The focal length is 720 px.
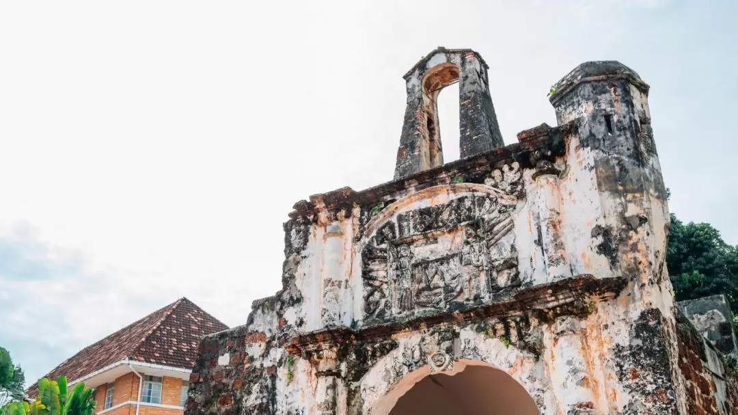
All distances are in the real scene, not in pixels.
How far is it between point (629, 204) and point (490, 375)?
411cm

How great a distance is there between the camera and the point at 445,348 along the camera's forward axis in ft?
21.9

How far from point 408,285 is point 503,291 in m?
1.02

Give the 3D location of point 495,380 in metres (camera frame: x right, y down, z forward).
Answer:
(1.70, 2.33, 9.72)

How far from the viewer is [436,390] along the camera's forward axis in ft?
31.6

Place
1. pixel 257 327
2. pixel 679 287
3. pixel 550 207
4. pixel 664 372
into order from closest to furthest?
1. pixel 664 372
2. pixel 550 207
3. pixel 257 327
4. pixel 679 287

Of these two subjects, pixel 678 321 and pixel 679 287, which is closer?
pixel 678 321

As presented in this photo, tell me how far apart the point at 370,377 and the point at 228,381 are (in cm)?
202

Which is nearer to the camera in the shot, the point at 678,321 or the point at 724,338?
the point at 678,321

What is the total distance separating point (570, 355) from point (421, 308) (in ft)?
5.23

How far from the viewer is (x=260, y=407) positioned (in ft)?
25.3

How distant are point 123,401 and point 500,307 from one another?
11.2 meters

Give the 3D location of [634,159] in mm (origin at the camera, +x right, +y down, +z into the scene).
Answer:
(2360, -428, 6410)

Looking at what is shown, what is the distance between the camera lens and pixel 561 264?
623 centimetres

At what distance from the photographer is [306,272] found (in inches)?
314

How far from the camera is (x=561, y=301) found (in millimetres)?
6039

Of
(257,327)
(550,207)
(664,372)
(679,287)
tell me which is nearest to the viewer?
(664,372)

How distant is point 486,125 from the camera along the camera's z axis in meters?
8.14

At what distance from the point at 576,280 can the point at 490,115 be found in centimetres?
304

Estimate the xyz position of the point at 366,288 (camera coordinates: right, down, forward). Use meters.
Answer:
(-0.02, 0.84, 7.46)

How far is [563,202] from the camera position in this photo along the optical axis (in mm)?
6594

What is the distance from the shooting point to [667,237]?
6309 mm
